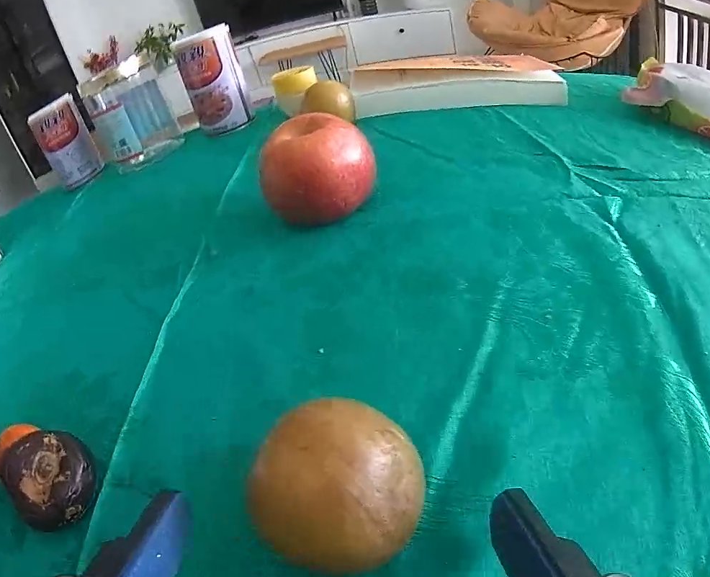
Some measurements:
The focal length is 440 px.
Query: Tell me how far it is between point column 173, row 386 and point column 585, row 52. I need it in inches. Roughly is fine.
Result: 72 inches.
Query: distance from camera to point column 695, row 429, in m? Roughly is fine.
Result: 0.12 meters.
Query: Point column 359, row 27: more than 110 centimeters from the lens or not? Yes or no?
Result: Yes.
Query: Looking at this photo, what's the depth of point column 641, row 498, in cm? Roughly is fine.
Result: 11 centimeters.
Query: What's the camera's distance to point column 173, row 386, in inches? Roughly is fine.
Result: 7 inches.
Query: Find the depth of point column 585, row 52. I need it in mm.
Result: 1374 millimeters.
